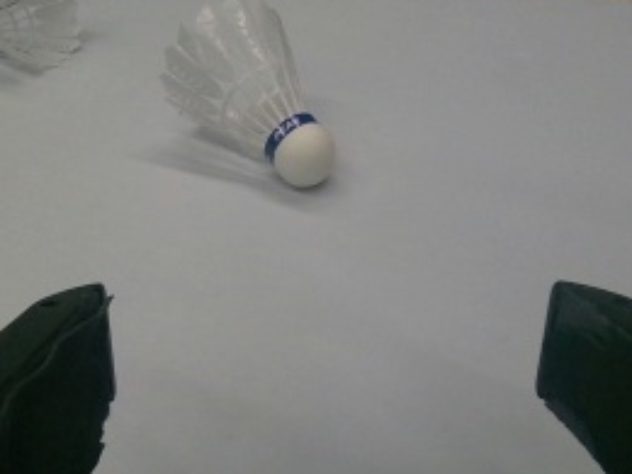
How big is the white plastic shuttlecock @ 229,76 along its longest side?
Approximately 6.9 centimeters.
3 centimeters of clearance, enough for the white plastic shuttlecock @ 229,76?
No.
